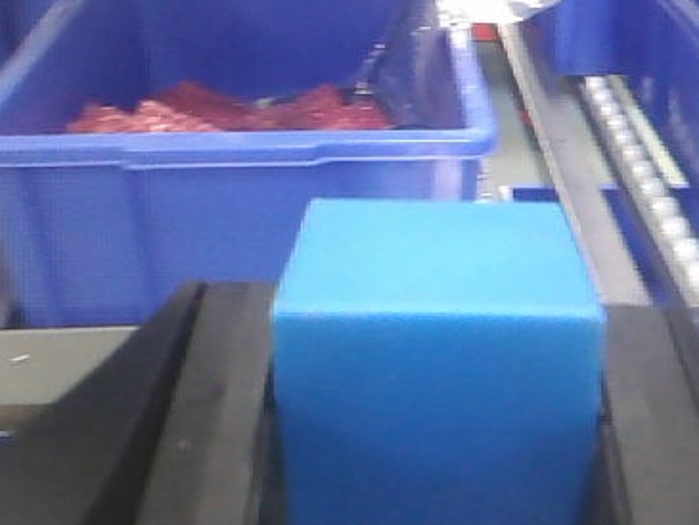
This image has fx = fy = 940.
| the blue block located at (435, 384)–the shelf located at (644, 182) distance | 83.9 cm |
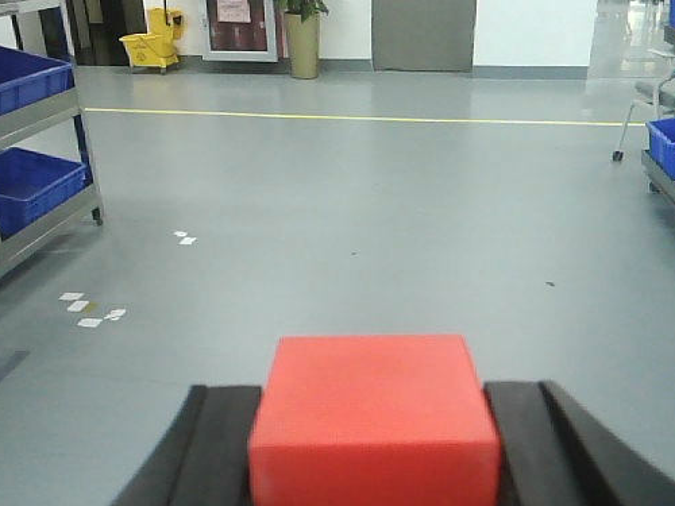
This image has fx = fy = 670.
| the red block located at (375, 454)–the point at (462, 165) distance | 333.9 cm |
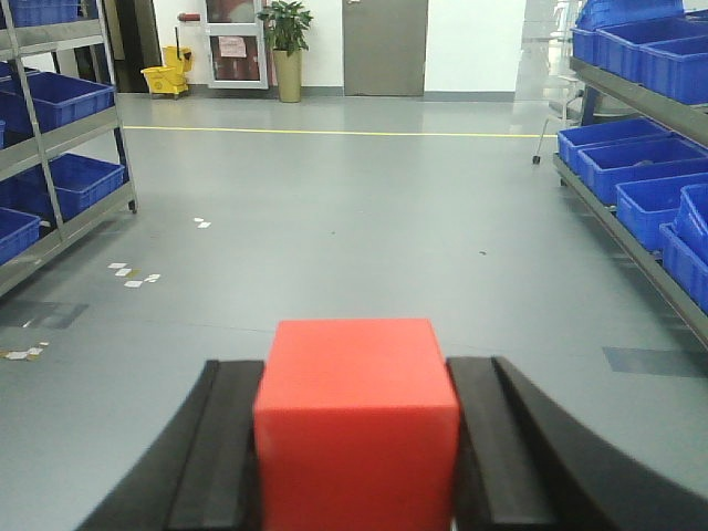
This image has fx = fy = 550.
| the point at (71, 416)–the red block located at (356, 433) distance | 171.9 cm |
